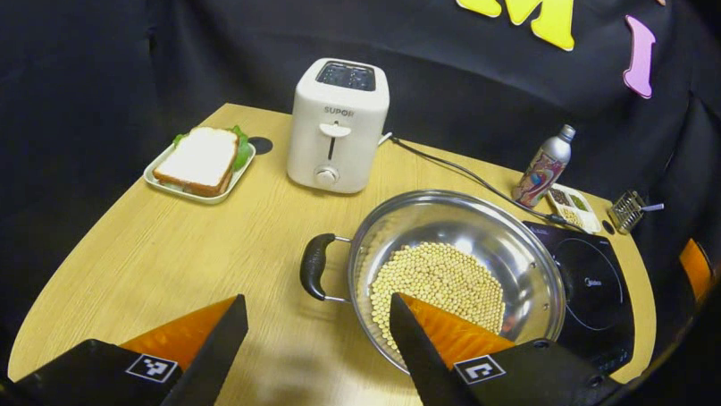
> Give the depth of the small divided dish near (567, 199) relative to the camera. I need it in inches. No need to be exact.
approx. 21 in
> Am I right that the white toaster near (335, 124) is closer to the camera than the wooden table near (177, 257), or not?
no
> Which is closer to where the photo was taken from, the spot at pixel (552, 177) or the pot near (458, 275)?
the pot near (458, 275)
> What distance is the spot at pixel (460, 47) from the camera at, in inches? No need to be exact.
approx. 21 in
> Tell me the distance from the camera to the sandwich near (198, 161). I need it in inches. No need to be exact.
approx. 14 in
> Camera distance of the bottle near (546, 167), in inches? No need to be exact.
approx. 17 in
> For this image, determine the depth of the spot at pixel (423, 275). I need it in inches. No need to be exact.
approx. 13 in
